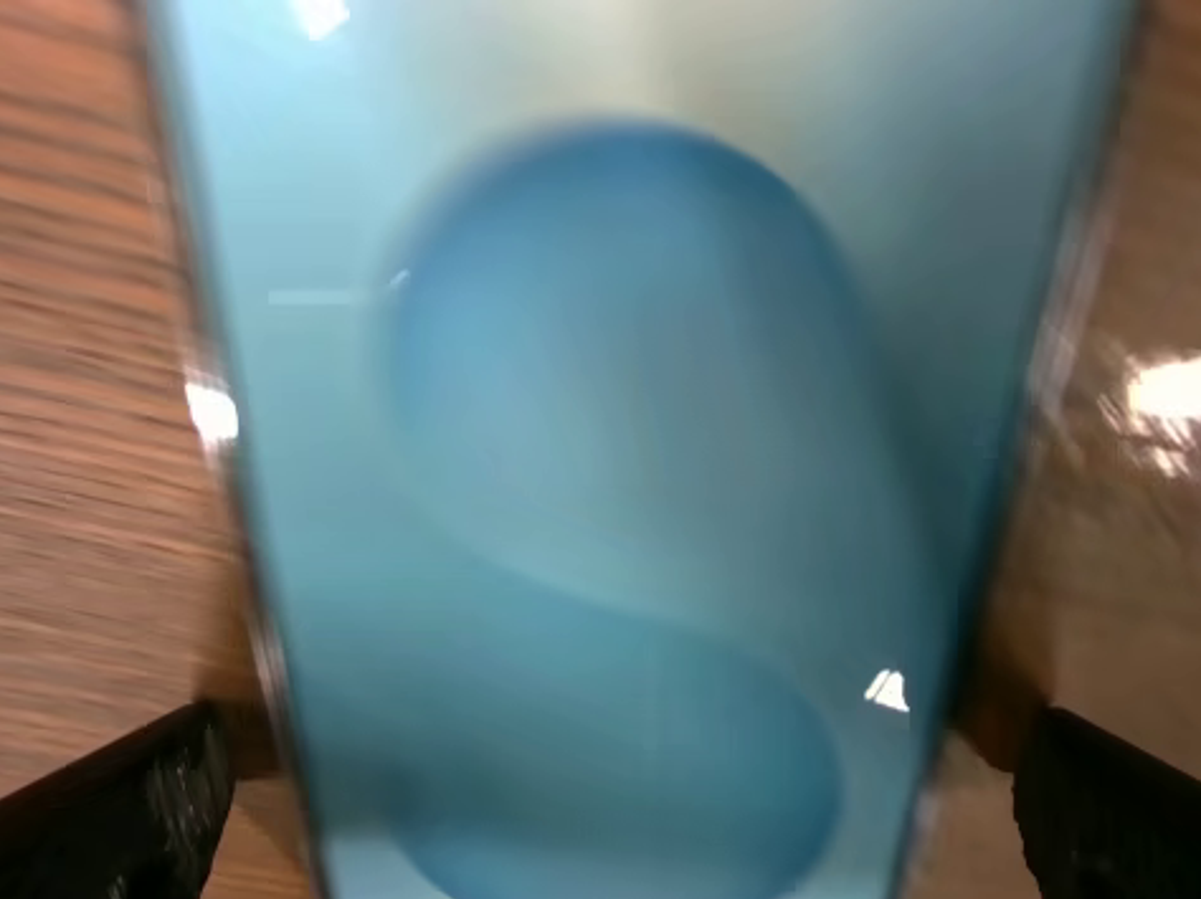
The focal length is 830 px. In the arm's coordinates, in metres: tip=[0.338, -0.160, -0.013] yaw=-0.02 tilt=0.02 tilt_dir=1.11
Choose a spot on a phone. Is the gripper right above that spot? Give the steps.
Phone: at (629, 249)
Spot straight below the gripper: (625, 743)
Offset right in the picture ≈ -0.001 m
Offset up in the picture ≈ 0.057 m
Picture right, in the arm's axes = (cos(yaw), sin(yaw)) = (cos(-0.02), sin(-0.02)) = (1.000, -0.020)
Picture up, in the arm's axes = (-sin(yaw), cos(yaw)) = (0.020, 1.000)
Move = offset right · picture right + offset up · picture up = -0.001 · (1.000, -0.020) + 0.057 · (0.020, 1.000) = (0.000, 0.057) m
Goal = tip + move = (0.338, -0.160) + (0.000, 0.057) = (0.338, -0.103) m
Length of the move = √(0.000² + 0.057²) = 0.057 m
Lined up (within 0.02 m)? 0.057 ≥ 0.02, so no
